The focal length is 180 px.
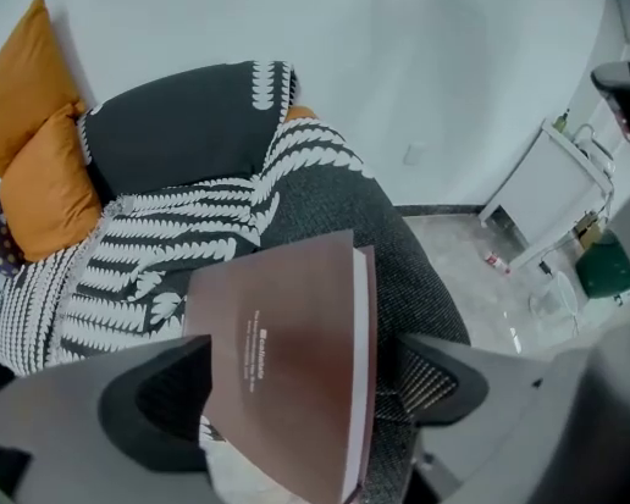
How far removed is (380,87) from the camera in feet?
1.385

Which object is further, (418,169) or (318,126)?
(418,169)

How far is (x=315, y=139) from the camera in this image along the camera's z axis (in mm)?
251

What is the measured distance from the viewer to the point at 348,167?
0.208 metres

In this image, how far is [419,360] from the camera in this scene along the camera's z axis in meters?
0.063

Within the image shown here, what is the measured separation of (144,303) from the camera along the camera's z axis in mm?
232

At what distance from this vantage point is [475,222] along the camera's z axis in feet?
3.463

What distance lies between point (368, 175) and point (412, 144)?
588mm

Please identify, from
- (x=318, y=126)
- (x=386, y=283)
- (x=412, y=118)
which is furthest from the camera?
(x=412, y=118)

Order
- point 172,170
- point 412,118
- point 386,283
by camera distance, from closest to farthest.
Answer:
point 386,283
point 172,170
point 412,118

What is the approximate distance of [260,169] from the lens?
17.63 inches

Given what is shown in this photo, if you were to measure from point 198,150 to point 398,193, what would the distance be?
82.1 centimetres

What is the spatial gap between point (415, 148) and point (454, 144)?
0.203m

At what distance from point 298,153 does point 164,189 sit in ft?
1.369

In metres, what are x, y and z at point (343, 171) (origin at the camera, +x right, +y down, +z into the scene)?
(0.034, -0.093, 0.201)

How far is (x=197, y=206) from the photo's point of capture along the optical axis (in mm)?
374

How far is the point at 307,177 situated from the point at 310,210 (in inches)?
2.09

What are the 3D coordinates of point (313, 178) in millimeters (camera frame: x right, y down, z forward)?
(-2, -84, 202)

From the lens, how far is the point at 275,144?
0.323 metres

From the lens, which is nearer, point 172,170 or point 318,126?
point 318,126

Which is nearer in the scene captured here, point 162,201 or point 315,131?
point 315,131

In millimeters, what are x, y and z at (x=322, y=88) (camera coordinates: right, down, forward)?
(27, -453, 411)

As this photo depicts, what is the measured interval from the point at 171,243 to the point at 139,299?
0.377ft
